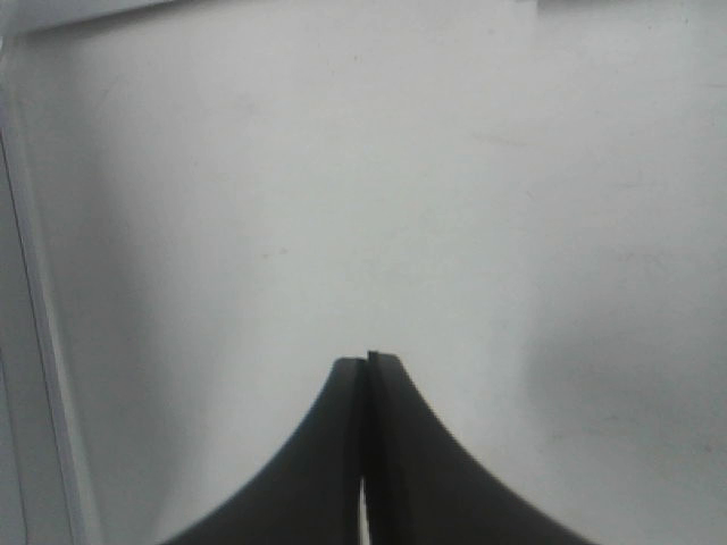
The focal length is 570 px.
Input: Need the closer of point (81, 168) and point (353, 310) to the camera.
Output: Point (353, 310)
Input: Need the closer of point (93, 487) and point (699, 158) to the camera.
Output: Point (699, 158)
Input: Need the closer of point (559, 492) and point (511, 17) to the camera.
Output: Point (559, 492)
Input: Less than 50 centimeters from the camera: is that where point (576, 414) is?
Output: Yes
